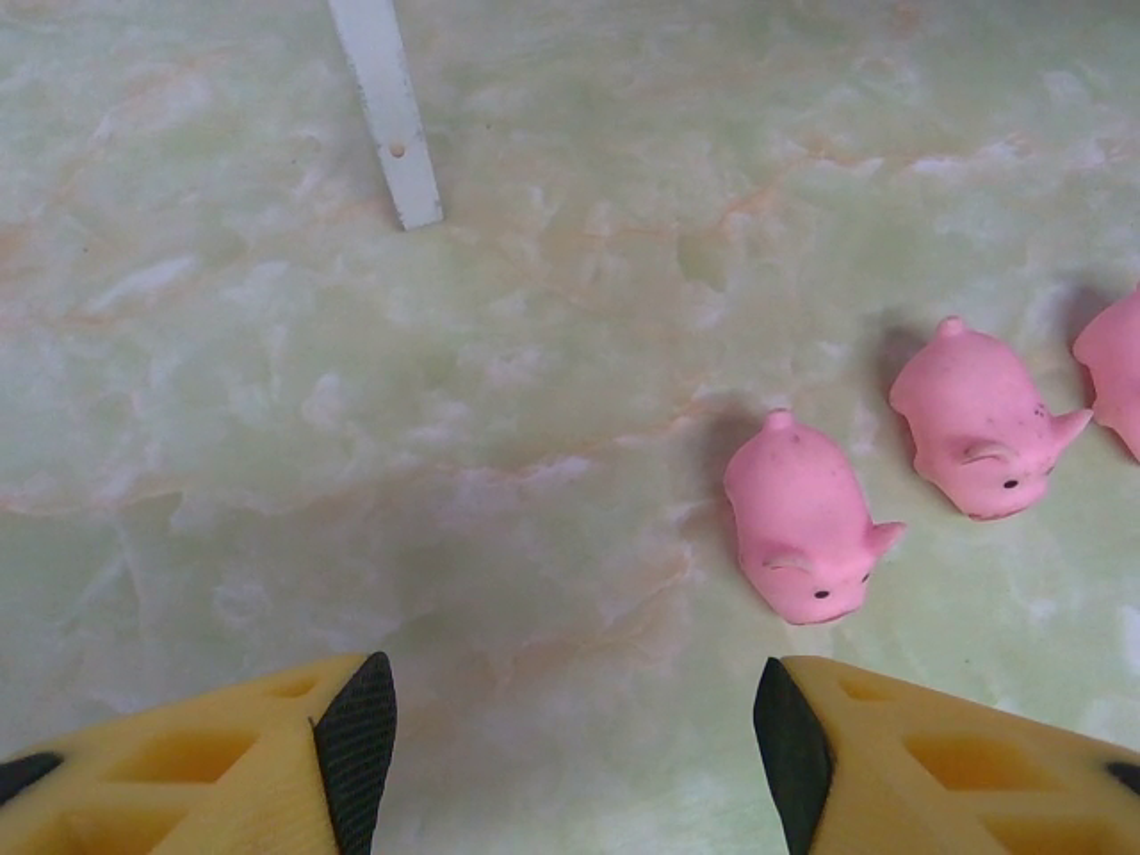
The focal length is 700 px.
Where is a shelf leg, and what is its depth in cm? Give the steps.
Position in the image: (389, 109)
Edges: (365, 116), (417, 103)
Apparent size = √((417 - 365)² + (116 - 103)²) = 54 px
Real size ≈ 1.2 cm
Distance = focal length × real size / apparent size = 700 × 1.2 / 54 = 15.6 cm
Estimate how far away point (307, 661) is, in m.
0.164
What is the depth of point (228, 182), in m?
0.200
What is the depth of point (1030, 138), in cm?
22.1
